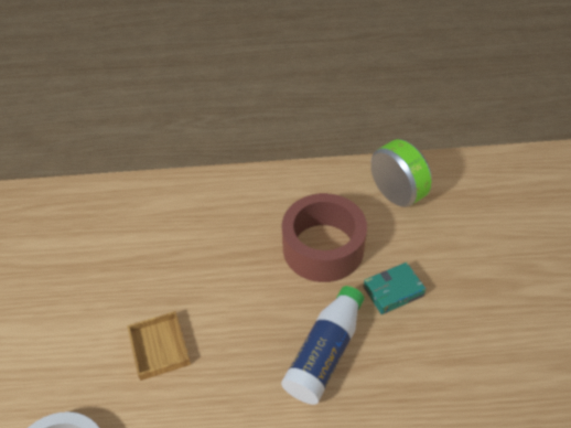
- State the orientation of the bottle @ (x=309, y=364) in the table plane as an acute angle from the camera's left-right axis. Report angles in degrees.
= 62
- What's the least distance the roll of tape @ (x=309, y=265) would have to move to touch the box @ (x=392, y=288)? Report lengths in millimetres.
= 24
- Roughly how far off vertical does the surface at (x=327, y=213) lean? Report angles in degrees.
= 0
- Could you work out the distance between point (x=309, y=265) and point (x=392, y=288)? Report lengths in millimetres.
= 103
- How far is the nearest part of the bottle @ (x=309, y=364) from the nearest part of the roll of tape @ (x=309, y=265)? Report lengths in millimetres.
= 26
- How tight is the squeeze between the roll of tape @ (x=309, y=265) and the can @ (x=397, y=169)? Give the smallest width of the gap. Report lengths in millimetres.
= 66
